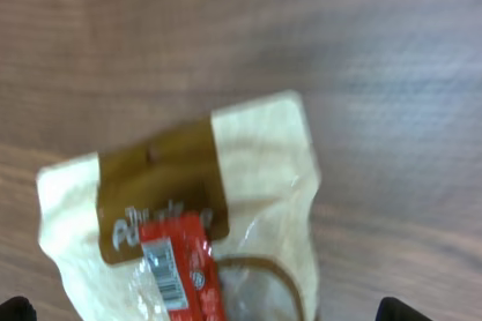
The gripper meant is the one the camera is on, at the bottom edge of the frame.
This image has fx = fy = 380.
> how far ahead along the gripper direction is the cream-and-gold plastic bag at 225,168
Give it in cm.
9.7 cm
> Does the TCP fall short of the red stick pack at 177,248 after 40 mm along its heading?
yes
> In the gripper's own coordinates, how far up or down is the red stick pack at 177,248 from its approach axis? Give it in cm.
3.0 cm down
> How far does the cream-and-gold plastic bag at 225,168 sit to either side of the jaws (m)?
0.013 m to the right
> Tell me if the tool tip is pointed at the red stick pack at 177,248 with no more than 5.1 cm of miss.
yes
